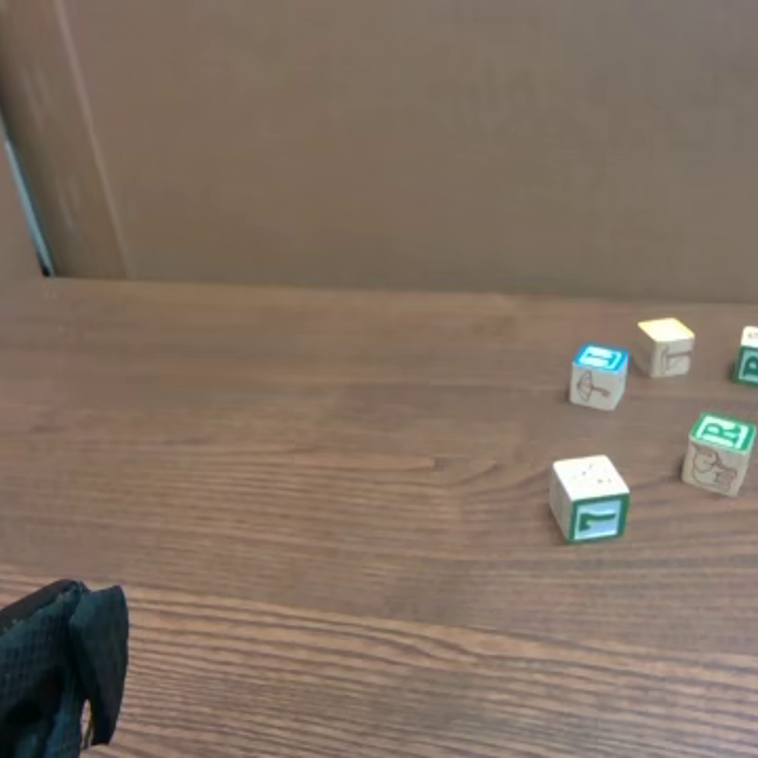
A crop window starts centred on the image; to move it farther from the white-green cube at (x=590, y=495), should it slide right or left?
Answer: left
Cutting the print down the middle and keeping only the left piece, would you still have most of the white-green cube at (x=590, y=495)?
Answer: no
